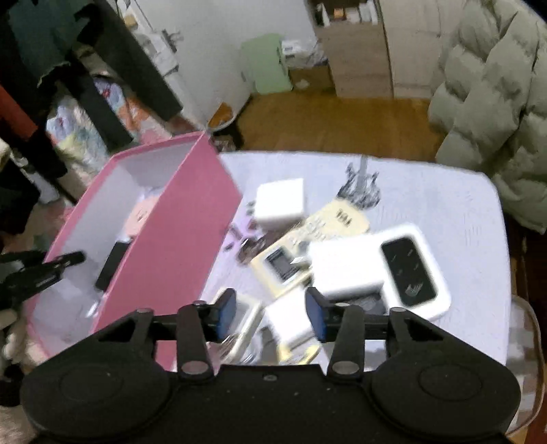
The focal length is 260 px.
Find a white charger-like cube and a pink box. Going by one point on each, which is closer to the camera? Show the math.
White charger-like cube: pixel (280, 205), depth ≈ 26.6 cm
Pink box: pixel (162, 273), depth ≈ 21.7 cm
Depths: 21.7 < 26.6
Closer to the camera: pink box
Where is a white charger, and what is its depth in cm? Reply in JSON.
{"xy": [394, 262], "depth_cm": 20.7}
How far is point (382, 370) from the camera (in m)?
0.053
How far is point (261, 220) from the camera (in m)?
0.266
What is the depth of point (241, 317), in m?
0.224
